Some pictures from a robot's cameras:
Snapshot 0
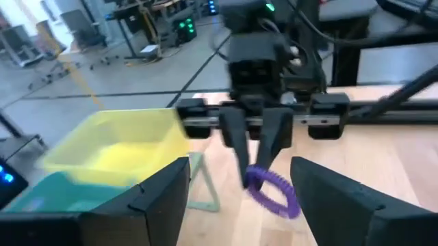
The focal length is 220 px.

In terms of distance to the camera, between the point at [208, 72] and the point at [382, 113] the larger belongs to the point at [208, 72].
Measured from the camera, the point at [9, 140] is 248.7 centimetres away.
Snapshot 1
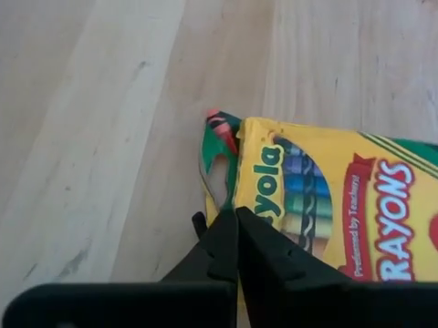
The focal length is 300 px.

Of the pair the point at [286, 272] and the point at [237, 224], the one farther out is the point at [237, 224].
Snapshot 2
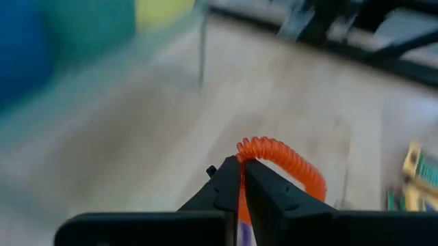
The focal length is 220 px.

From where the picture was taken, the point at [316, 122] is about 37.6 centimetres away.
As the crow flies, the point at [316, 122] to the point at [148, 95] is 29.0 centimetres.
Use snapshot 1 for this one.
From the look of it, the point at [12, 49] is 10.7 centimetres from the camera.
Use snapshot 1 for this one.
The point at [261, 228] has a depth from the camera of 8.7 centimetres.
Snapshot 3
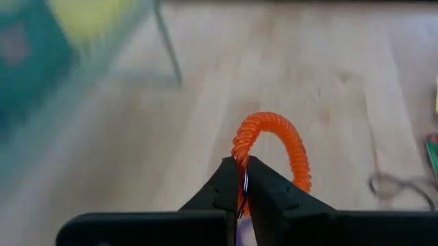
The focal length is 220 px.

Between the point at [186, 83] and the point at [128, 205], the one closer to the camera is the point at [128, 205].
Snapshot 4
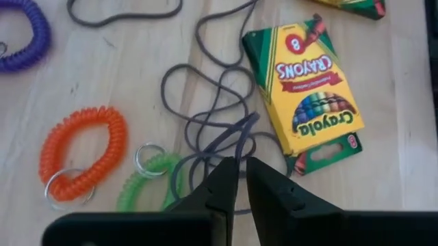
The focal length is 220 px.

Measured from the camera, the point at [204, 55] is 16.5 centimetres away.
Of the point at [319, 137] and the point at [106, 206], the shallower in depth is the point at [106, 206].
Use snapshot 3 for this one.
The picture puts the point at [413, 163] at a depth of 24.4 centimetres.
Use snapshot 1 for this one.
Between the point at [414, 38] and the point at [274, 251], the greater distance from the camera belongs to the point at [414, 38].
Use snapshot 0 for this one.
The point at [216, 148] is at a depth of 55.6 centimetres.
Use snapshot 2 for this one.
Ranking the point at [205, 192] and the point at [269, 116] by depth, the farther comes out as the point at [269, 116].
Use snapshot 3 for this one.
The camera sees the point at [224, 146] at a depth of 28.5 centimetres.
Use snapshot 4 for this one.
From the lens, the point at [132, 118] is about 14.5 centimetres away.
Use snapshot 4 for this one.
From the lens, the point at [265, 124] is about 16.4 centimetres away.
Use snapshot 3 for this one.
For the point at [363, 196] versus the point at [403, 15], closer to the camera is the point at [363, 196].
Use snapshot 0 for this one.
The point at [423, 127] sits 46.2 centimetres from the camera.
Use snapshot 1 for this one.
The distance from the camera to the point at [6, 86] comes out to 10.3 centimetres.
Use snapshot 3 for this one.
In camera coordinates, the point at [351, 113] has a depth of 29.1 centimetres.
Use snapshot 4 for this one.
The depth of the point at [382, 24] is 21.0 centimetres.
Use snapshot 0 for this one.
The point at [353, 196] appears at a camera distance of 6.5 centimetres.
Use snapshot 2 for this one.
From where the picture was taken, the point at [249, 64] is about 47.0 centimetres away.
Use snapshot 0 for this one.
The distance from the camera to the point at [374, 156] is 43.0 centimetres.
